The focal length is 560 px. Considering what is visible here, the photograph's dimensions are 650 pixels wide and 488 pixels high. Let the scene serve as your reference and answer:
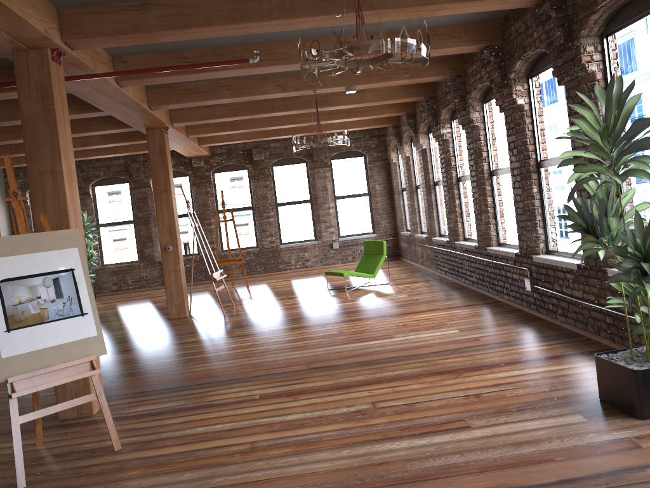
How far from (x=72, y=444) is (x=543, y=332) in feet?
14.3

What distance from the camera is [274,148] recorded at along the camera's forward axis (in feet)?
45.7

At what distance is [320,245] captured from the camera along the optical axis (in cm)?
1408

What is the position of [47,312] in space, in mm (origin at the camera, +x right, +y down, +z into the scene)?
(-1905, 648, 3867)

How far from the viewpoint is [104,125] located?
8.96 meters

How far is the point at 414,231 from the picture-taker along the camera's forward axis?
1230cm

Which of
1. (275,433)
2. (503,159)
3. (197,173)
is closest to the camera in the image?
(275,433)

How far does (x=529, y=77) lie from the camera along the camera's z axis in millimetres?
6271

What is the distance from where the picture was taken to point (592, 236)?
355 centimetres

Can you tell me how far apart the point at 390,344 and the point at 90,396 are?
3.06m

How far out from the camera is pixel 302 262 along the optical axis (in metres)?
14.1

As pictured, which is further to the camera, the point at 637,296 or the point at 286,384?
the point at 286,384

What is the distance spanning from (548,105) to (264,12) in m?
3.19

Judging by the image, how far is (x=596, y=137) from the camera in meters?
3.40

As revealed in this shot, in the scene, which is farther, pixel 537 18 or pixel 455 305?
pixel 455 305

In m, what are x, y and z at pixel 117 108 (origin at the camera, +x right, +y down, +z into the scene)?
(-2.68, -1.41, 7.24)

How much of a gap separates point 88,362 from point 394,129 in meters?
9.39

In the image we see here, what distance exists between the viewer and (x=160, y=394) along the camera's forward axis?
5.09 meters

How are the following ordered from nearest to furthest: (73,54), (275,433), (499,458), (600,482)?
(600,482) < (499,458) < (275,433) < (73,54)

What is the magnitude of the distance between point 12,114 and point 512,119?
6.38 m

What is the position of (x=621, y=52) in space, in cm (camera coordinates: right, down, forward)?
(245, -137, 464)

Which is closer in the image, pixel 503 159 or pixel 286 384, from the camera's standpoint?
pixel 286 384

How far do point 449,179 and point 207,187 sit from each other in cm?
673
